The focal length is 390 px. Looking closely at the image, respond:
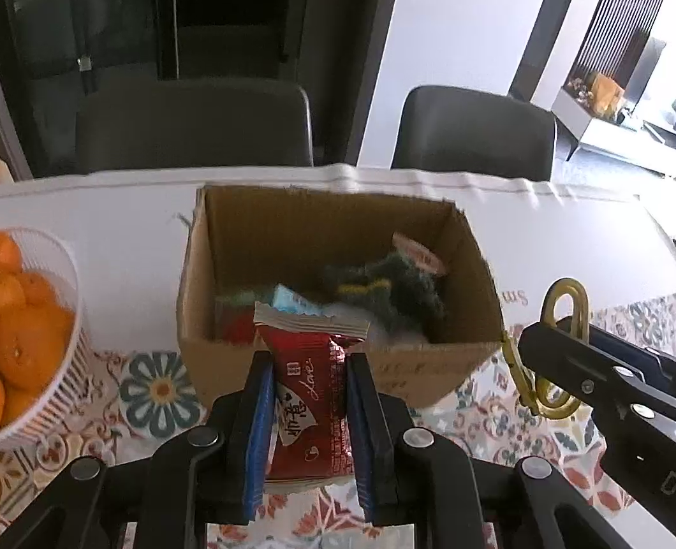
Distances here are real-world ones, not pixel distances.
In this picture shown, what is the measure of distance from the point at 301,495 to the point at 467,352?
19.4 cm

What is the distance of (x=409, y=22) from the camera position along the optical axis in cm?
113.0

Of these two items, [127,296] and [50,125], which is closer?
[127,296]

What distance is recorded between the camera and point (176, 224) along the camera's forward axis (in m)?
0.472

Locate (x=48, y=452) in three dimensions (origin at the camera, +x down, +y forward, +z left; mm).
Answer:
(177, 275, 277)

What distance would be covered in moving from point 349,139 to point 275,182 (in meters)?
1.060

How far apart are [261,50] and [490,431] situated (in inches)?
105.77

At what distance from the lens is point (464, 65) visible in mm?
1300

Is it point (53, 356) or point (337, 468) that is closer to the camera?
point (337, 468)

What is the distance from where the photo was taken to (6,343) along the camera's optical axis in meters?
0.224

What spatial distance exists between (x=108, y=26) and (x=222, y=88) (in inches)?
39.45

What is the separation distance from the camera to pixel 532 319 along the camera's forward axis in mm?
479

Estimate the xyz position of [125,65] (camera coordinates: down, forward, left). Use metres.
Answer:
(-0.768, 1.137, 0.769)

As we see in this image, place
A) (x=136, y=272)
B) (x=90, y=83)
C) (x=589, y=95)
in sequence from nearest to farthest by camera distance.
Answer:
(x=136, y=272)
(x=90, y=83)
(x=589, y=95)

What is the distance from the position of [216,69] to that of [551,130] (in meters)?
2.059

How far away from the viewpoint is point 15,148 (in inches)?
46.62

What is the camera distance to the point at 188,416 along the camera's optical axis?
1.101 feet

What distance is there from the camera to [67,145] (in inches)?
51.99

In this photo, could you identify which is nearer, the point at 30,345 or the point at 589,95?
the point at 30,345

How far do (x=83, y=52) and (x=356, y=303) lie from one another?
143.4 centimetres

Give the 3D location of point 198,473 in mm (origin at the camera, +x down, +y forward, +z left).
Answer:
(41, 70, 28)

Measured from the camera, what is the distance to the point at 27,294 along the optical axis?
30.5 cm

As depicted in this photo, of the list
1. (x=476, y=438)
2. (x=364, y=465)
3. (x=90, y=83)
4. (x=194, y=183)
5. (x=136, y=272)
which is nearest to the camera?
(x=364, y=465)
